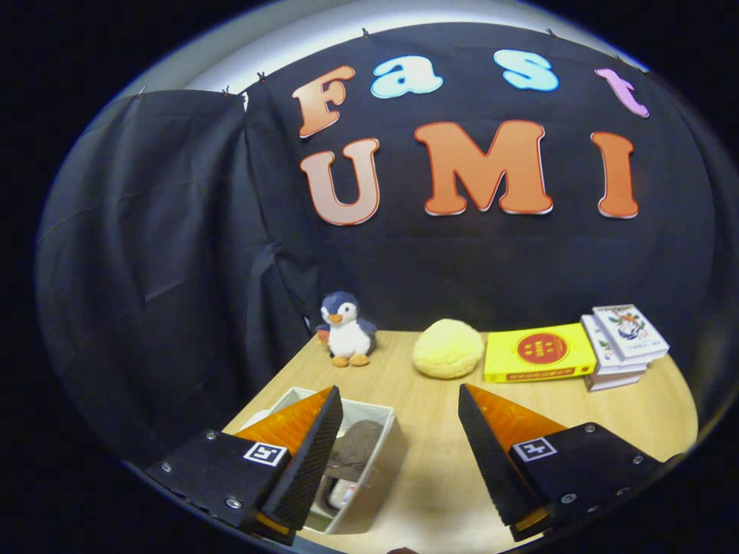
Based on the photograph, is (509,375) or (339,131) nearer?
(509,375)

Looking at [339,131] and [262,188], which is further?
[262,188]

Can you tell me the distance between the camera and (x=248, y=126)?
2.799 feet

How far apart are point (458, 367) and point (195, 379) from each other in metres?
0.895

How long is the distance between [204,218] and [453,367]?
992 millimetres

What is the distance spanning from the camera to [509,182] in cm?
55.3

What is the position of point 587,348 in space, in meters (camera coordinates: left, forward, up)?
(-0.479, 0.383, -0.181)

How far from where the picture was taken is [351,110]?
66.1 centimetres

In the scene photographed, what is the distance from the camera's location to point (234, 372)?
861 millimetres

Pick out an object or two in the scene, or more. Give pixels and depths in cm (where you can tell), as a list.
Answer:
- light storage box (383, 450): 24.8 cm
- round yellow plush (448, 348): 50.5 cm
- plush penguin (348, 327): 64.9 cm
- yellow box (539, 352): 45.6 cm
- wooden table (439, 477)

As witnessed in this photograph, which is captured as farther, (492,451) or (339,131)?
(339,131)

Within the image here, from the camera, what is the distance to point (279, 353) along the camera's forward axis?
1043mm

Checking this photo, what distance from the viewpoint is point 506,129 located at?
48.8cm

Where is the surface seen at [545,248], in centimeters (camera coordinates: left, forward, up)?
(-48.1, 57.3, 9.9)

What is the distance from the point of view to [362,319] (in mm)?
665

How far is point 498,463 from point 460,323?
1.795ft

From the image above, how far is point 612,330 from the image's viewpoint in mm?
376

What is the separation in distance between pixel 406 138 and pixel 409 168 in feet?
0.362
